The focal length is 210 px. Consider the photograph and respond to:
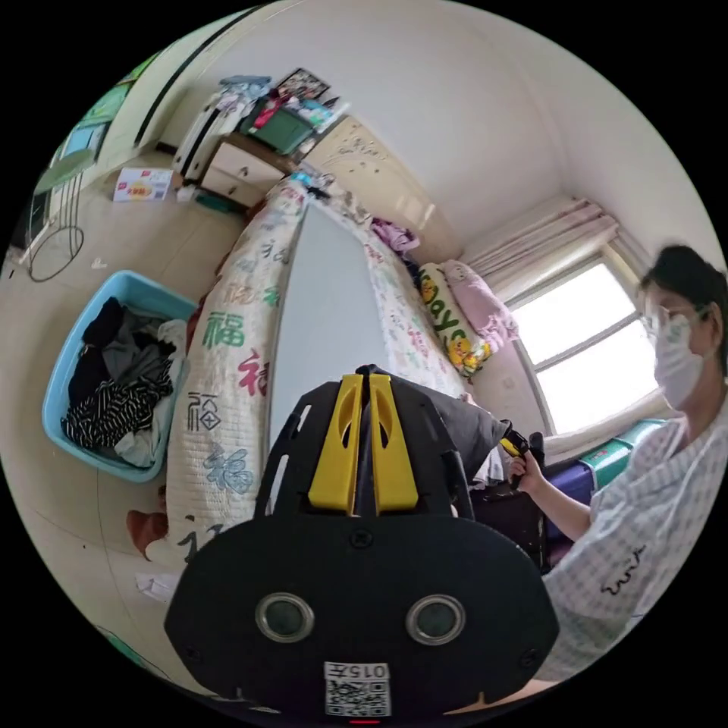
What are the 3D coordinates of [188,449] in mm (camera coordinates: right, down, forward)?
(-300, 134, 266)

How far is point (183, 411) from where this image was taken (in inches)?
11.58

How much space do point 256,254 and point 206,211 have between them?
3.650 ft

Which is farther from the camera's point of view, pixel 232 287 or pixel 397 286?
pixel 397 286

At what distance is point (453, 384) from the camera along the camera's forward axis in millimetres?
1451

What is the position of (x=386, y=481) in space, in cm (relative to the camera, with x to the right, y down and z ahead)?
(0.6, 3.8, 6.6)

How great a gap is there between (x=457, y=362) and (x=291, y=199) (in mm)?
1587

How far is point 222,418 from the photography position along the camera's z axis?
1.069 ft

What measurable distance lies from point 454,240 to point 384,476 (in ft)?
9.37

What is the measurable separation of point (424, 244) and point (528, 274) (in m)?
1.19

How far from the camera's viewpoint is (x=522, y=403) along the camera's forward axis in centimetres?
157.5

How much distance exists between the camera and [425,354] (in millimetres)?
1220

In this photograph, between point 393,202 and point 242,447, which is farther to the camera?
point 393,202

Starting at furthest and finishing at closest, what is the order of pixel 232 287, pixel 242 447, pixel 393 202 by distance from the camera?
pixel 393 202 → pixel 232 287 → pixel 242 447

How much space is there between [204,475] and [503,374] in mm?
2144

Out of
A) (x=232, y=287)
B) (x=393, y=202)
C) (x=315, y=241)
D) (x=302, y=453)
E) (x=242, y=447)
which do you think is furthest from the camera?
(x=393, y=202)

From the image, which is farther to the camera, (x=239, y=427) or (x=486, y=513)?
(x=486, y=513)

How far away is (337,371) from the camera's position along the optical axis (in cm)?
59.2

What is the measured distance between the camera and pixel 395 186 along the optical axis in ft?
5.01

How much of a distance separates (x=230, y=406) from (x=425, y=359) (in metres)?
1.03

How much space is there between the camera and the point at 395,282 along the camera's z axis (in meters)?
1.45

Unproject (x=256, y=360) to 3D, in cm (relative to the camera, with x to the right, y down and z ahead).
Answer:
(-24.6, -2.0, 43.6)

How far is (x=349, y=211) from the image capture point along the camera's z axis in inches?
52.55
